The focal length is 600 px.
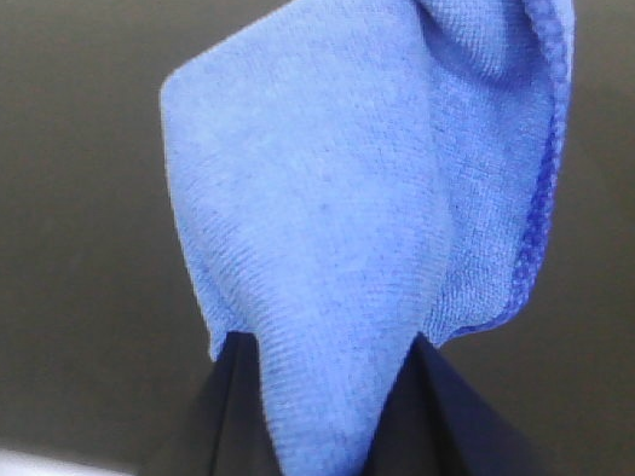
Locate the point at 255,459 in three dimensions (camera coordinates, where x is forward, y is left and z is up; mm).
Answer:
(79, 8, -29)

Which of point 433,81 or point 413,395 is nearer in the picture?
point 413,395

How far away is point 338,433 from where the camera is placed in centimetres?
8.5

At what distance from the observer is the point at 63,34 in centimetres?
54.5

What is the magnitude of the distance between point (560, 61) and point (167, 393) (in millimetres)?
306

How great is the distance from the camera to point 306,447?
0.08 metres

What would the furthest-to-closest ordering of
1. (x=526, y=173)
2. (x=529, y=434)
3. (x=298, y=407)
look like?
(x=529, y=434), (x=526, y=173), (x=298, y=407)

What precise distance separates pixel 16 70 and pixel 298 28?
0.49 metres

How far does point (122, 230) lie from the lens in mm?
420

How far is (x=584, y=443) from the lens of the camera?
1.164 ft

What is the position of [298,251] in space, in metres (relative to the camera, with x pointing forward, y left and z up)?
(0.103, 0.003, -0.002)

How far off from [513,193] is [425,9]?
0.04 m

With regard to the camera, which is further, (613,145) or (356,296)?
(613,145)

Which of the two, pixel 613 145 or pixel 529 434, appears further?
pixel 613 145

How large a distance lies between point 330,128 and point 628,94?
1.742 ft

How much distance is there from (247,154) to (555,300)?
0.35 metres

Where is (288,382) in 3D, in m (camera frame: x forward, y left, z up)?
(0.091, 0.004, -0.022)

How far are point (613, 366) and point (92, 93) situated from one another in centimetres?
44.2

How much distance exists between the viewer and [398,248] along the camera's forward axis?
0.349ft

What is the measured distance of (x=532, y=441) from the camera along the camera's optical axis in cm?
35.4

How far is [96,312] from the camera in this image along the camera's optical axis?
0.38 metres

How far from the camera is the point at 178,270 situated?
40.4cm

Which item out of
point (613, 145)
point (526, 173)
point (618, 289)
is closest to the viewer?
point (526, 173)
